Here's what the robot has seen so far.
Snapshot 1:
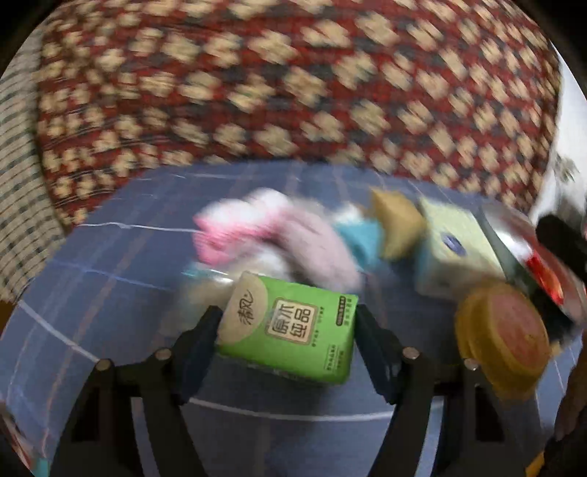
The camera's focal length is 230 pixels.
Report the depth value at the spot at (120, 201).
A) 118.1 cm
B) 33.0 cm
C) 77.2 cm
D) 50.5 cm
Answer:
B) 33.0 cm
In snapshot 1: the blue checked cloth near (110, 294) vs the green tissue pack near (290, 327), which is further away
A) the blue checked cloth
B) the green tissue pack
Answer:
A) the blue checked cloth
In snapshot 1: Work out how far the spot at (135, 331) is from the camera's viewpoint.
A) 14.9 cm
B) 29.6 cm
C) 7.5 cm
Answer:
A) 14.9 cm
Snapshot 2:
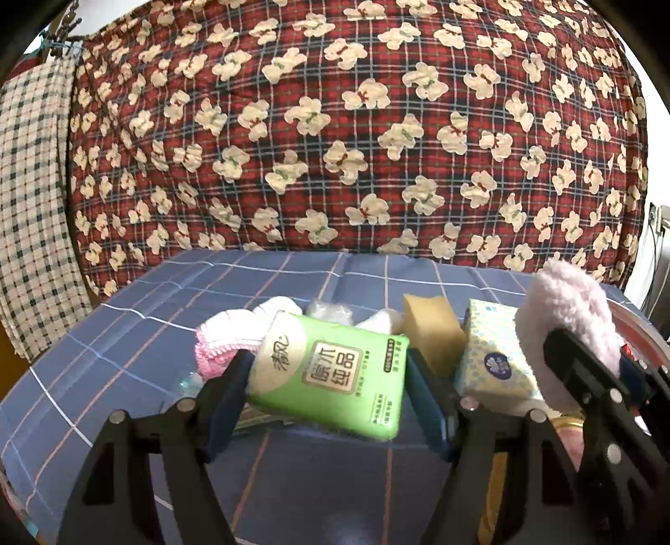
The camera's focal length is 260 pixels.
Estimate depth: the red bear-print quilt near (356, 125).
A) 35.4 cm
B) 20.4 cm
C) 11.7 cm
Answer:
A) 35.4 cm
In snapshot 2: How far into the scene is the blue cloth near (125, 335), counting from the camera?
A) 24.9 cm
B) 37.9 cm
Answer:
A) 24.9 cm
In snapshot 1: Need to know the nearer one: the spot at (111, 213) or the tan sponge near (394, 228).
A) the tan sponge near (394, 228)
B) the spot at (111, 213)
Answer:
A) the tan sponge near (394, 228)
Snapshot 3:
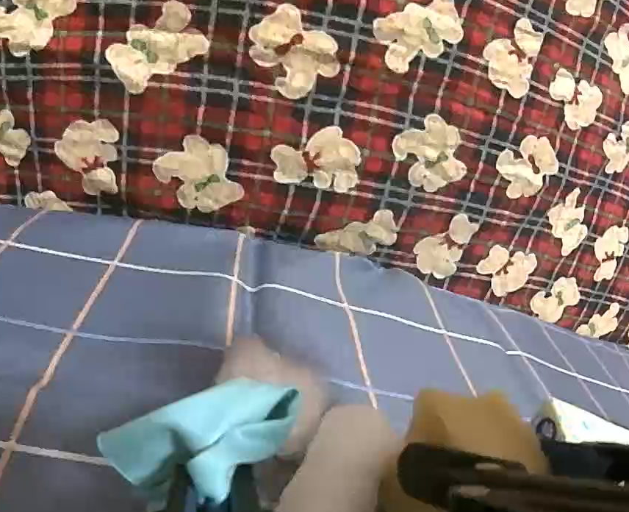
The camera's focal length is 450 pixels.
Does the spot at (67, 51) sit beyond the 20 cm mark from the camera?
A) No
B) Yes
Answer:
B) Yes
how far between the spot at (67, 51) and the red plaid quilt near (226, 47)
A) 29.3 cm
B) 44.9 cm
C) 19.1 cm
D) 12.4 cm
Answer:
D) 12.4 cm
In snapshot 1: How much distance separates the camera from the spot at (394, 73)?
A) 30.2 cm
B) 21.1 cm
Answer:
A) 30.2 cm
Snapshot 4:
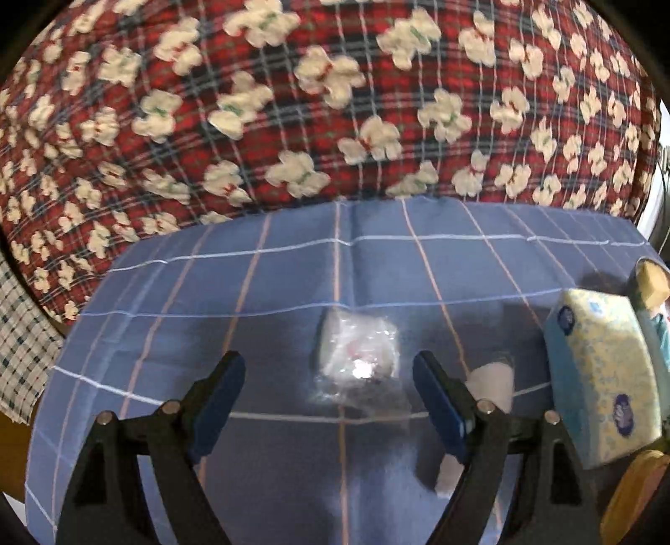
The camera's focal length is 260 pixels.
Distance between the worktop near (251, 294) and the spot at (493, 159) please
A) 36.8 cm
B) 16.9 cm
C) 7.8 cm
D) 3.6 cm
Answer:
A) 36.8 cm
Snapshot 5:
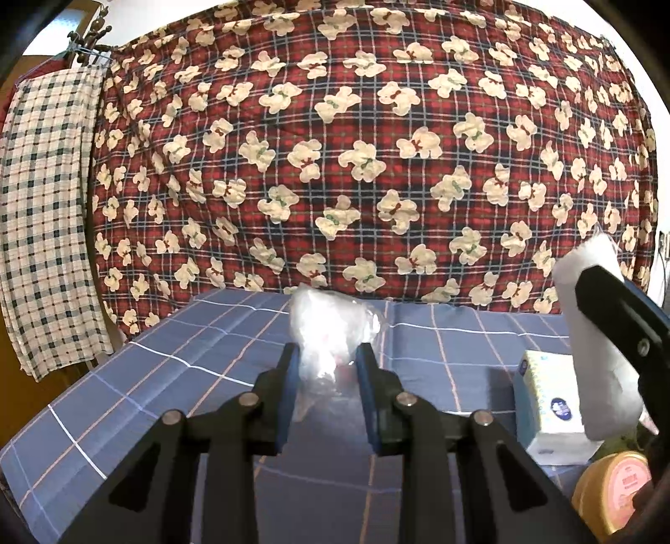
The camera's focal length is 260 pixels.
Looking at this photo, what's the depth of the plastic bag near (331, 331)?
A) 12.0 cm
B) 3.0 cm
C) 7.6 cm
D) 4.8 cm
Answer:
A) 12.0 cm
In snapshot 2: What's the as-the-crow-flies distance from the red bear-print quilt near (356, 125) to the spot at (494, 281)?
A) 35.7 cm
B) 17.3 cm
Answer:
A) 35.7 cm
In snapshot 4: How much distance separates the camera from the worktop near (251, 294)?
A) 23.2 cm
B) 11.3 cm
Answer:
A) 23.2 cm
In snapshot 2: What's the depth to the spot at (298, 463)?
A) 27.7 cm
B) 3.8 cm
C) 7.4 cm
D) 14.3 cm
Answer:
D) 14.3 cm
